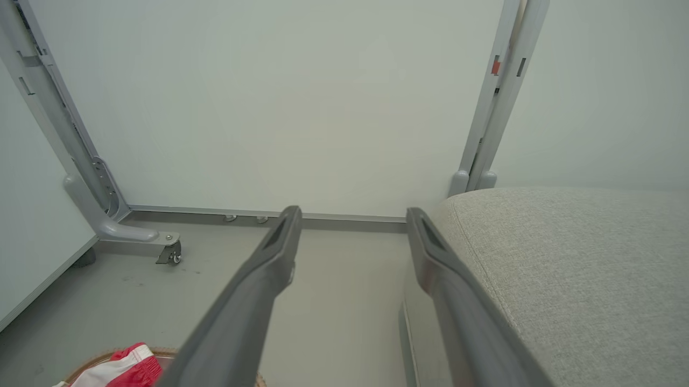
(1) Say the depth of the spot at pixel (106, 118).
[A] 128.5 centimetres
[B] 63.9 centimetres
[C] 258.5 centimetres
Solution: [B] 63.9 centimetres
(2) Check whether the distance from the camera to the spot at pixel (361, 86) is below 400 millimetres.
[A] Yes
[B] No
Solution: [B] No
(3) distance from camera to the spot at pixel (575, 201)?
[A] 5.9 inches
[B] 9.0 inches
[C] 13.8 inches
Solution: [C] 13.8 inches
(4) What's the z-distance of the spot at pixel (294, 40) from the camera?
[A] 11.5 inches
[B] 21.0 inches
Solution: [B] 21.0 inches
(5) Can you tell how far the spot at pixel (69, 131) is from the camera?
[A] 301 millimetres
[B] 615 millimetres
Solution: [B] 615 millimetres
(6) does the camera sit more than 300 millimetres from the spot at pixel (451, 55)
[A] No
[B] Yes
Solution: [B] Yes
